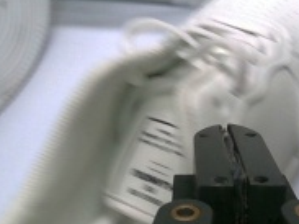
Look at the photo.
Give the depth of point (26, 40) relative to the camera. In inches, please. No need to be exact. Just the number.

12

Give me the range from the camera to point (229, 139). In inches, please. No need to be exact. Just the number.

4

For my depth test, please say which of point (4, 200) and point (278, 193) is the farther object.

point (4, 200)

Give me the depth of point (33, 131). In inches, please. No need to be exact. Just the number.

11

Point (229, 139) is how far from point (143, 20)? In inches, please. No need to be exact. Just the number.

9

